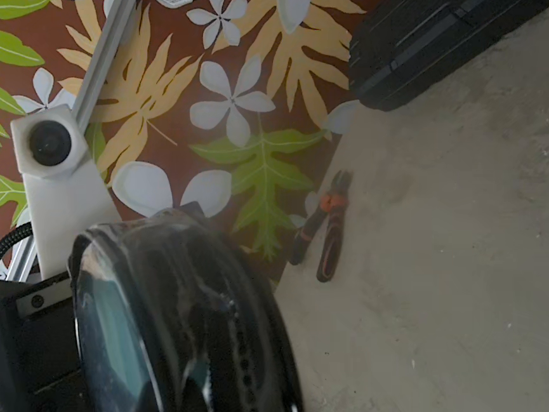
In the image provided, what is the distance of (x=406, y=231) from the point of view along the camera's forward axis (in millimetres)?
572

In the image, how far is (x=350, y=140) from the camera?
72.0 centimetres

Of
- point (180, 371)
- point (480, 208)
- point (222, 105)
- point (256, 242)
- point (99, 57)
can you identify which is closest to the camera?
point (180, 371)

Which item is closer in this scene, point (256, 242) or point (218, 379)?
point (218, 379)

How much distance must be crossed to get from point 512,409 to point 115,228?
40.5 cm

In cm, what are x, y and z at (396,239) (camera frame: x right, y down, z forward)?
(13.7, 3.5, 58.0)

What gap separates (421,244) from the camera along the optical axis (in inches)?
21.49

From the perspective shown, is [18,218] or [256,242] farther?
[256,242]

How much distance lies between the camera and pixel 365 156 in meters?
0.678

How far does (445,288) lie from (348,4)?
473 millimetres

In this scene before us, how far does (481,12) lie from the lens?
0.506 meters

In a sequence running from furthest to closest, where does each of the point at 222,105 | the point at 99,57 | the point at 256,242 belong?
the point at 256,242
the point at 222,105
the point at 99,57

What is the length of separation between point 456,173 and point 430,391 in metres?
0.214

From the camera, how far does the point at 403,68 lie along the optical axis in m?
0.574

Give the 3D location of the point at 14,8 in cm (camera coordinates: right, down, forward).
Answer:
(-37.5, -26.9, 53.2)

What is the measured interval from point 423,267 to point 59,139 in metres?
0.435

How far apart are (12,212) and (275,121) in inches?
17.98

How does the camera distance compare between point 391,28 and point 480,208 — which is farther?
point 391,28

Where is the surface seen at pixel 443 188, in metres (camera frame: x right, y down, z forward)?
(0.179, -0.022, 0.546)

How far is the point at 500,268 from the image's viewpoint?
46.6 cm

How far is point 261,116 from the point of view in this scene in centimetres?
73.8

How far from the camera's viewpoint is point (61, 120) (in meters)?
0.202

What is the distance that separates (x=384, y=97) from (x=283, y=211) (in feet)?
0.862
